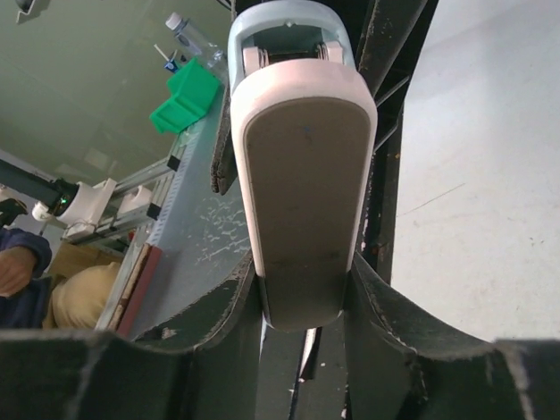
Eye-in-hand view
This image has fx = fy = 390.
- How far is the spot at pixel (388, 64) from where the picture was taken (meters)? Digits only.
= 0.125
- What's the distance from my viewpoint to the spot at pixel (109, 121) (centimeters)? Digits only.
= 172.8
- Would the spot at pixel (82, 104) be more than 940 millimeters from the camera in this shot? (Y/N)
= Y.
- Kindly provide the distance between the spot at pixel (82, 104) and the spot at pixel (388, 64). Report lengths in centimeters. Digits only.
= 180.4
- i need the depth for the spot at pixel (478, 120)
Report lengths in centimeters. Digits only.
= 39.0
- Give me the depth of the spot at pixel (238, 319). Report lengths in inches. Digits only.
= 3.3
